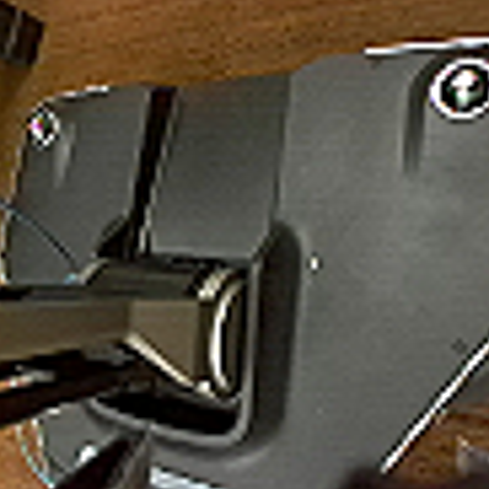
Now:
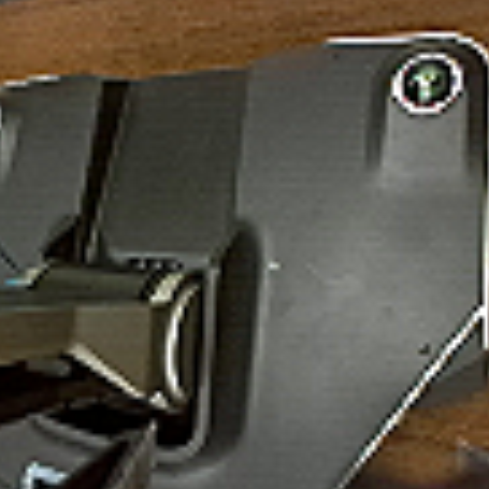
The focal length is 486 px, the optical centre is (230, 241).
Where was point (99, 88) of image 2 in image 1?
[147, 98]
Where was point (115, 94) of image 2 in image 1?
[163, 103]
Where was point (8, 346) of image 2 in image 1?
[76, 333]
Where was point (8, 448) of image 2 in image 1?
[62, 431]
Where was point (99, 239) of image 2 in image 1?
[147, 239]
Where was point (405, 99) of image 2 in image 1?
[443, 104]
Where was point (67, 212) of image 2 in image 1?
[118, 214]
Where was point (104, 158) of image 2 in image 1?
[153, 164]
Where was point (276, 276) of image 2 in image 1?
[316, 275]
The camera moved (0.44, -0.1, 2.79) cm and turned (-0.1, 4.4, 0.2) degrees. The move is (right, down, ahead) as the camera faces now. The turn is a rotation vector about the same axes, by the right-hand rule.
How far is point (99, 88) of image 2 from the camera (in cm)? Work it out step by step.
Match in image 1: (147, 98)
Lens distortion: small
Without the rotation = (147, 98) rotated by (0.1, -4.4, -0.2) degrees = (107, 95)
Shift in x = 107 - 99 = 8 px, too small to triangulate
Estimated depth: about 58.6 cm
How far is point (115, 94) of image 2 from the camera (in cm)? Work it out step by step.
Match in image 1: (163, 103)
Lens distortion: small
Without the rotation = (163, 103) rotated by (0.1, -4.4, -0.2) degrees = (124, 100)
Shift in x = 124 - 115 = 9 px, too small to triangulate
Estimated depth: about 60.1 cm
